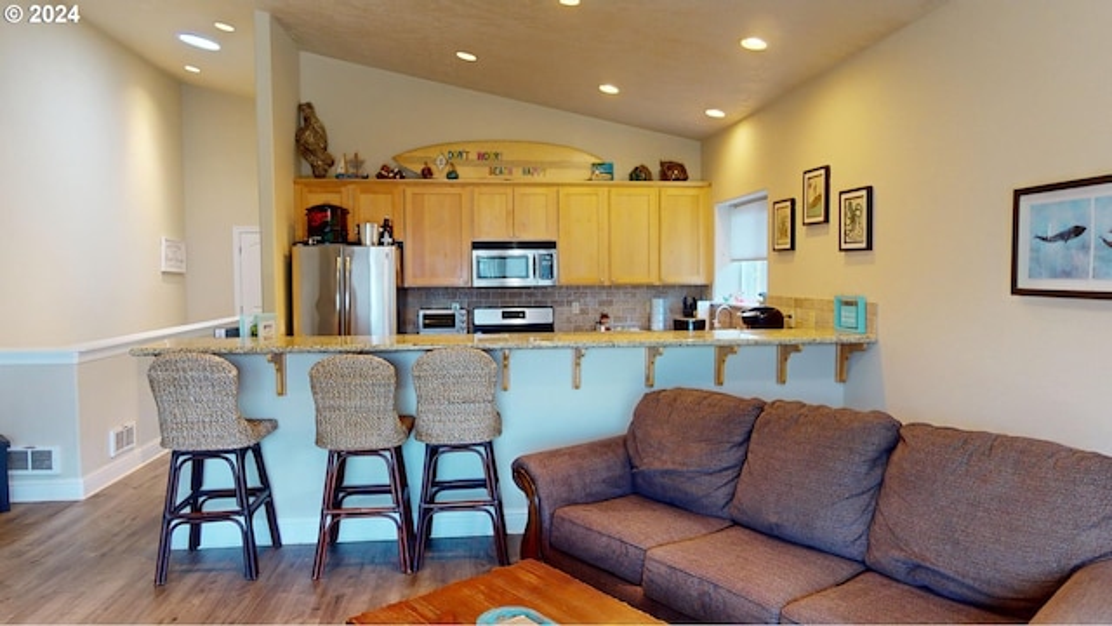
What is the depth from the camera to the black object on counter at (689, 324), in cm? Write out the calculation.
Edges: (672, 323), (706, 323)
Real size across the view ≈ 30.5 cm
Size in the image = 706 - 672 = 34 px
Focal length ≈ 710 px
Depth = focal length · real size / size in the image = 710 · 30.5 / 34 = 636.9 cm
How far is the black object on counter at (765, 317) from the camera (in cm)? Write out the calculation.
Edges: (741, 317), (784, 317)
Real size across the view ≈ 28.5 cm
Size in the image = 784 - 741 = 43 px
Depth = focal length · real size / size in the image = 710 · 28.5 / 43 = 470.6 cm
